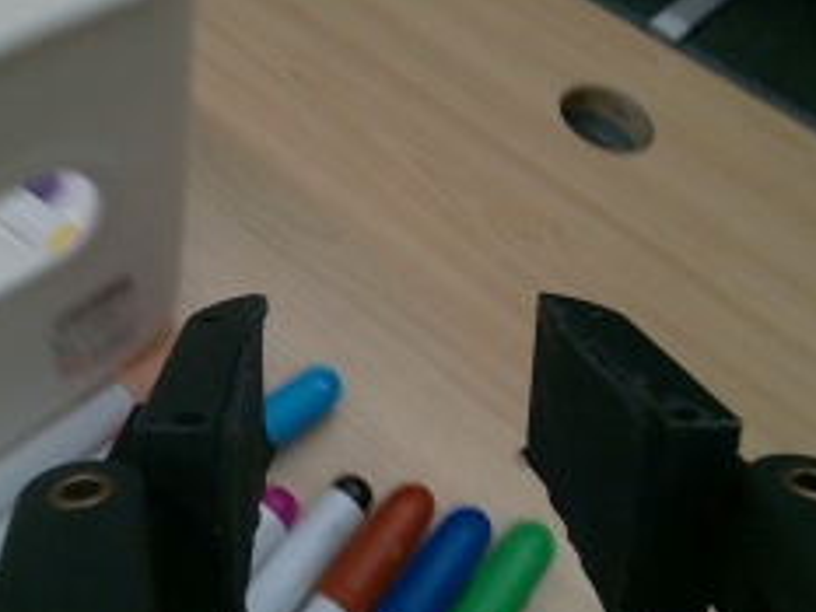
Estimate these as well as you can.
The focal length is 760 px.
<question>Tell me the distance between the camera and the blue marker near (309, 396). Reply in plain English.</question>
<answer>Roughly 24.2 centimeters.</answer>
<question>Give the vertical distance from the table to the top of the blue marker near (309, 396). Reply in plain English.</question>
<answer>Its top is 1.7 centimeters up.</answer>
